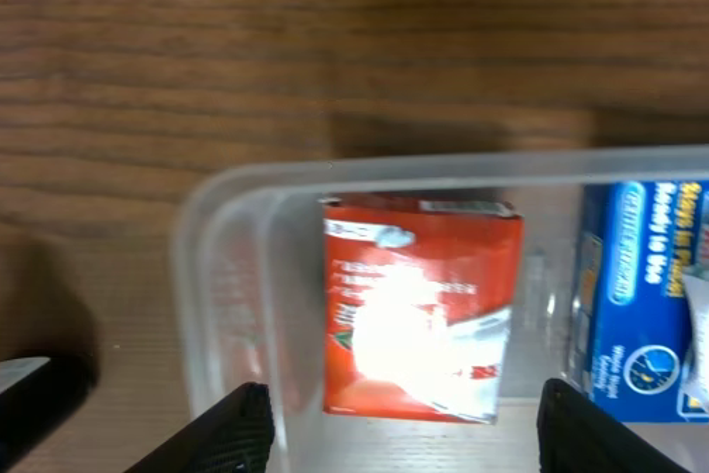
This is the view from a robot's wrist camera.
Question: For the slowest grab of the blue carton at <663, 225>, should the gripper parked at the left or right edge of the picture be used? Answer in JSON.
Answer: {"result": "left"}

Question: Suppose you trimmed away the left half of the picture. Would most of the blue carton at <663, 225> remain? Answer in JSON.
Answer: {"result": "yes"}

